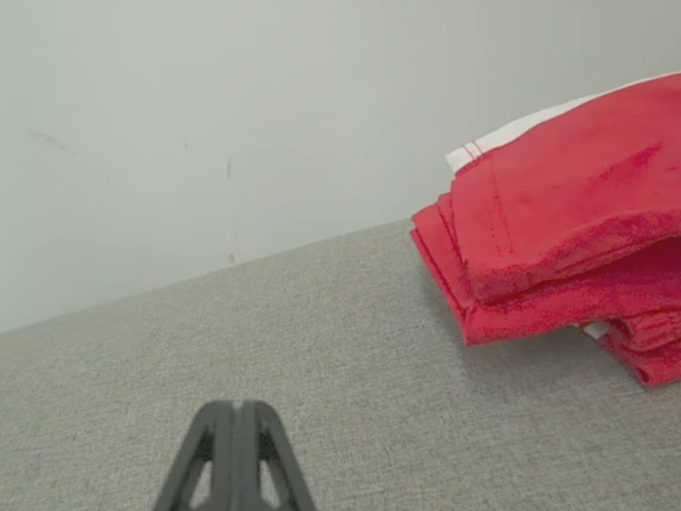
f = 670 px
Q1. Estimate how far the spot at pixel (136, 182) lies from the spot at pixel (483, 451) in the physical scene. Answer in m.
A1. 0.483 metres

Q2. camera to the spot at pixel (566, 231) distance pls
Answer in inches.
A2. 9.0 inches

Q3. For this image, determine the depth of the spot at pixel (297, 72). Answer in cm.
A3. 59.3 centimetres

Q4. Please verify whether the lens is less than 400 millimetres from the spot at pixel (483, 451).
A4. yes

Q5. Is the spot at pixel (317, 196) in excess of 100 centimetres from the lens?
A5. no

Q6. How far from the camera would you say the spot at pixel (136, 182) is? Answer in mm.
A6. 619 millimetres

